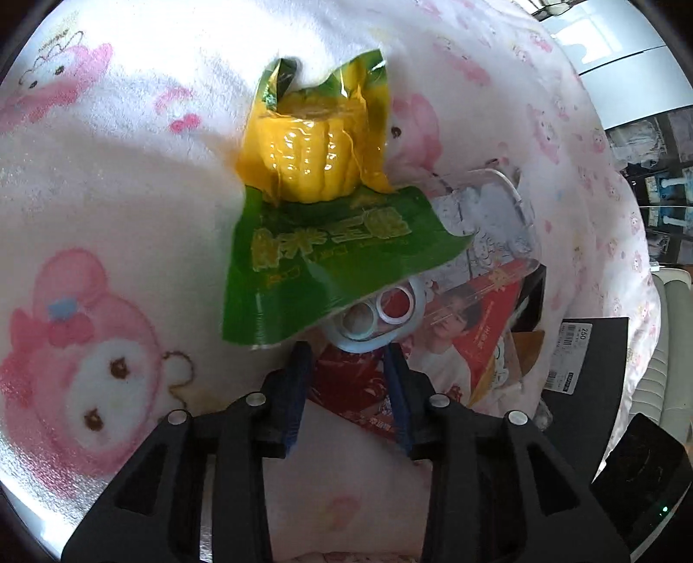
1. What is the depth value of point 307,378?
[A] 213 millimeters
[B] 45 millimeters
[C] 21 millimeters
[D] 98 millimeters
D
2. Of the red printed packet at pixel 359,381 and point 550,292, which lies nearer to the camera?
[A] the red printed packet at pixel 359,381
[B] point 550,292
A
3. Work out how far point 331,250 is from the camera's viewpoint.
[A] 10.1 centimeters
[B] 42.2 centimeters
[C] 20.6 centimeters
A
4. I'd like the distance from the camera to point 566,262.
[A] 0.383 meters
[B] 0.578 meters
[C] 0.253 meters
C
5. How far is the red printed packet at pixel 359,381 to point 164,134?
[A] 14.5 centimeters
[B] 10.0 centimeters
A
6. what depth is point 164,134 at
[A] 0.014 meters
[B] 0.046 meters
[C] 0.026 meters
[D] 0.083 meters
D
